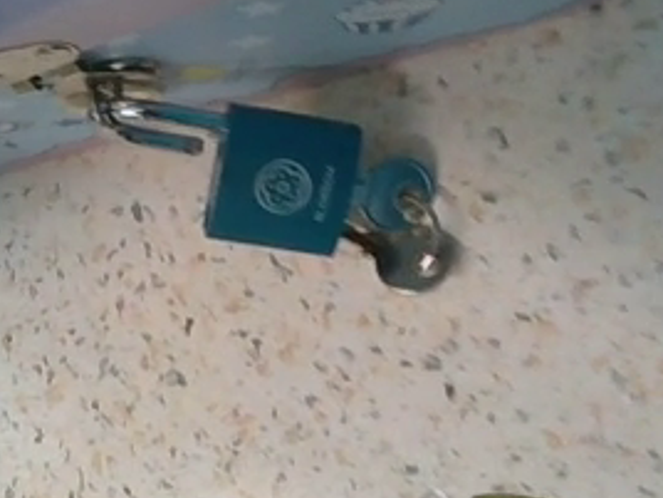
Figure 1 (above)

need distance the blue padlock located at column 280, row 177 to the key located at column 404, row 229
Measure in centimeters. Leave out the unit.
2.7
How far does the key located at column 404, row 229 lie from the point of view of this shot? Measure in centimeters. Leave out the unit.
18.4
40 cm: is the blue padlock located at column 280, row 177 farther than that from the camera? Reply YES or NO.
NO
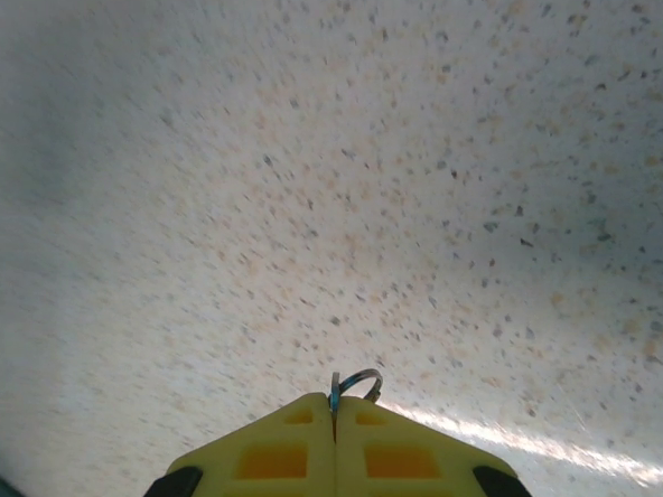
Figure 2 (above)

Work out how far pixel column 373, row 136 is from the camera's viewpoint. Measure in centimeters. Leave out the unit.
16.3
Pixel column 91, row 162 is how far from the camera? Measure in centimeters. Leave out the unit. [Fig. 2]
26.7
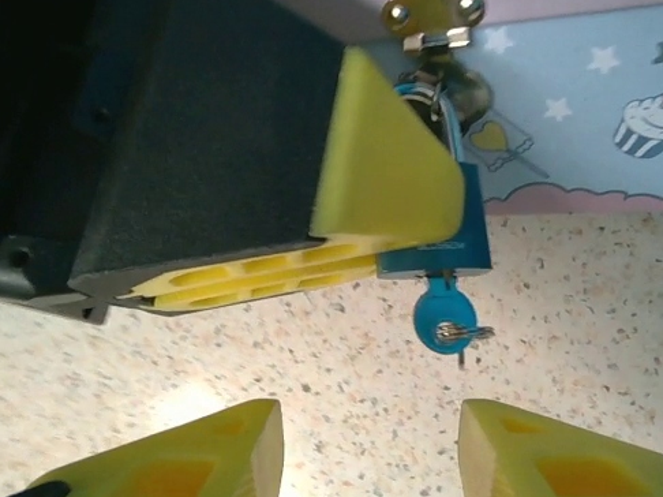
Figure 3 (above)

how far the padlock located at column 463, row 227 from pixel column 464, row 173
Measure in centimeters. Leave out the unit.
1.3
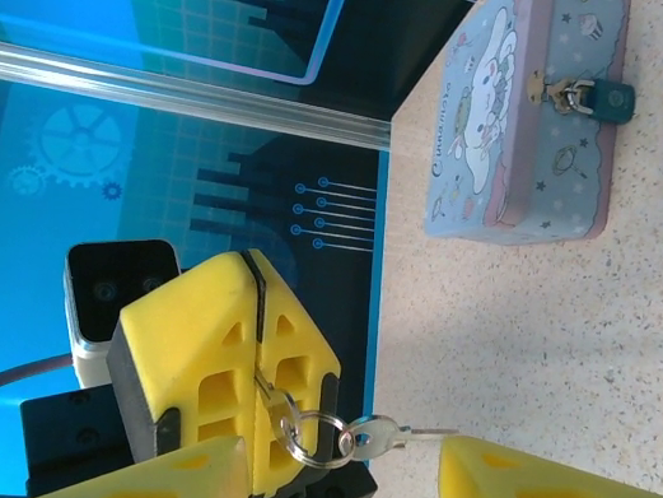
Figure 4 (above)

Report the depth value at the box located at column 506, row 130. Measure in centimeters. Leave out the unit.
31.9
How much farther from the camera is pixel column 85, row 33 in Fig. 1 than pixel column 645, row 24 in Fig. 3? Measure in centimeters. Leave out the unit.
2.5
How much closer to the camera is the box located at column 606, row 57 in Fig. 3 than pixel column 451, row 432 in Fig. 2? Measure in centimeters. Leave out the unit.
3.4
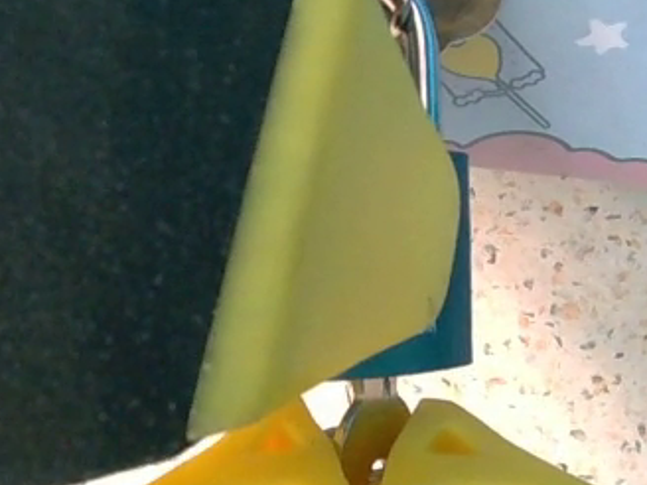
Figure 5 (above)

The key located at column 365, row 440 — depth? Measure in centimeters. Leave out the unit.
8.4
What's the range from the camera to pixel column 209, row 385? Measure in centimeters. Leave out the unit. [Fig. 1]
20.6
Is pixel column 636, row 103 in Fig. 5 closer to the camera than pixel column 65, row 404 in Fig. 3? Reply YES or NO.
YES
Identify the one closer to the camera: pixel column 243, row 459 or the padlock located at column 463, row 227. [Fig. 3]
pixel column 243, row 459
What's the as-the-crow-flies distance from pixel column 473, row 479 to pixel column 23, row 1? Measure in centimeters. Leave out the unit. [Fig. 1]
11.2
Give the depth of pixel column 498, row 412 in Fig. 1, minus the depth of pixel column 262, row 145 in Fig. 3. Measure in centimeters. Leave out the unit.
9.1
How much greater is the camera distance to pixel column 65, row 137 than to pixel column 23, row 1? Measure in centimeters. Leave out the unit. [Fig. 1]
8.1
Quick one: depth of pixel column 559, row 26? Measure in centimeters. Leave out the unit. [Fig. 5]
11.0
